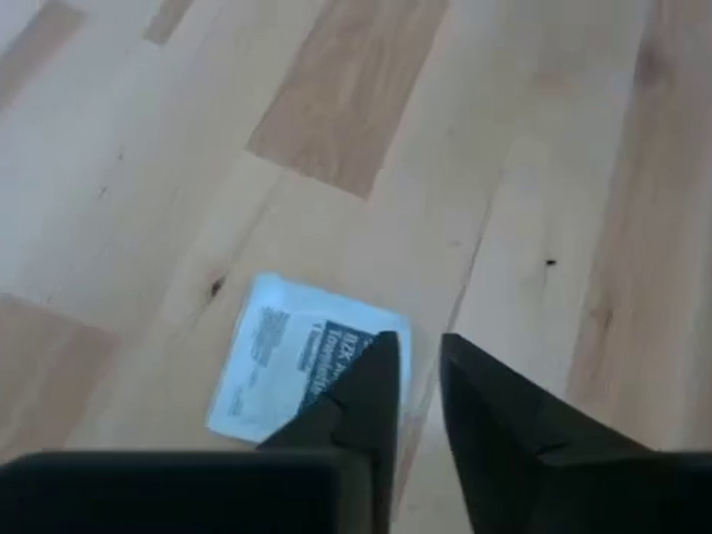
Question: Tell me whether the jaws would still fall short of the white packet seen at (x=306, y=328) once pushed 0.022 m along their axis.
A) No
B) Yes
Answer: B)

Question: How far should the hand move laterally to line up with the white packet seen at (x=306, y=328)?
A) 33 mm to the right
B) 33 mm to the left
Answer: B)

